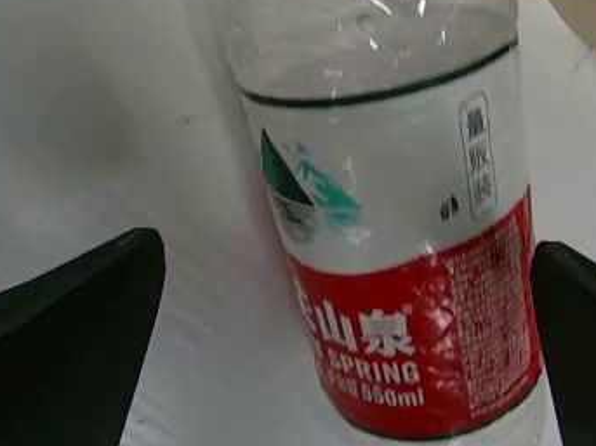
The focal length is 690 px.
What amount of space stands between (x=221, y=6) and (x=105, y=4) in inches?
1.05

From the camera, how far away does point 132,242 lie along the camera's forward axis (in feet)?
0.47

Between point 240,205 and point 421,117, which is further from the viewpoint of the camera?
point 240,205

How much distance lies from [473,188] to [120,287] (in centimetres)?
7.1

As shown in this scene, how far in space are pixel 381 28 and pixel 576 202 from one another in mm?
147

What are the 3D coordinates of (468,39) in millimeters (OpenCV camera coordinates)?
(32, -35, 125)

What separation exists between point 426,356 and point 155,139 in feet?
0.27

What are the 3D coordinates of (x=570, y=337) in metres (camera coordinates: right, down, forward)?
(0.048, 0.020, 0.117)

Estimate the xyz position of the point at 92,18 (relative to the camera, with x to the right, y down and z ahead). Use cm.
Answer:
(-4.6, -4.6, 15.6)

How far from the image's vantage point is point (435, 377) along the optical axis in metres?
0.16

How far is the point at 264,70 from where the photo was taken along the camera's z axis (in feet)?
0.44

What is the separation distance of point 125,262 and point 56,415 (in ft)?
0.11

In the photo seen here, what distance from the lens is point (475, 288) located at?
147 millimetres

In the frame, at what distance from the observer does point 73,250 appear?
174 millimetres

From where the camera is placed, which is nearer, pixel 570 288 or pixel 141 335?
pixel 570 288

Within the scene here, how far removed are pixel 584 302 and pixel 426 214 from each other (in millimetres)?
37

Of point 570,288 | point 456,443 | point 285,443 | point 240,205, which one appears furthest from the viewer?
point 285,443

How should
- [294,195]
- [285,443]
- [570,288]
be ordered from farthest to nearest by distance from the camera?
[285,443] > [294,195] > [570,288]

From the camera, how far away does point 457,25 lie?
12.3 centimetres

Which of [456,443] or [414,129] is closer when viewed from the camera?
[414,129]

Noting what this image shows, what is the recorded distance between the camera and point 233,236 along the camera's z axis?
7.47 inches

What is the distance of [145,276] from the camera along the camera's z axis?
0.15m

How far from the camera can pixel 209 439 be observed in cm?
21.2
